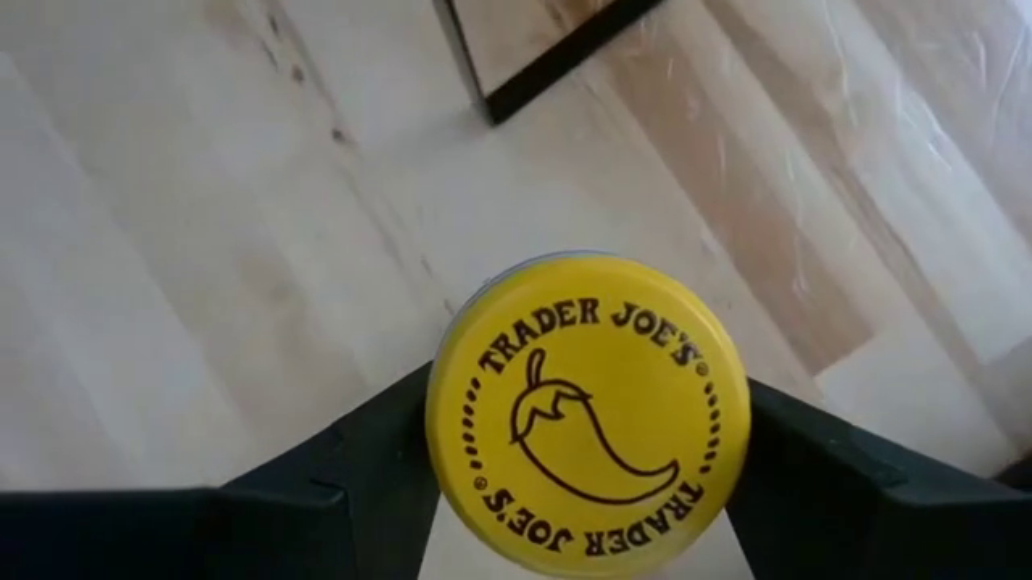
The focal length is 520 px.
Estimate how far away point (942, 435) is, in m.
0.180
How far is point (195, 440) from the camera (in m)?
0.189
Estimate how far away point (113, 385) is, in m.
0.190
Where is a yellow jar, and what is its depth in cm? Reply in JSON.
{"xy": [589, 400], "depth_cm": 7.4}
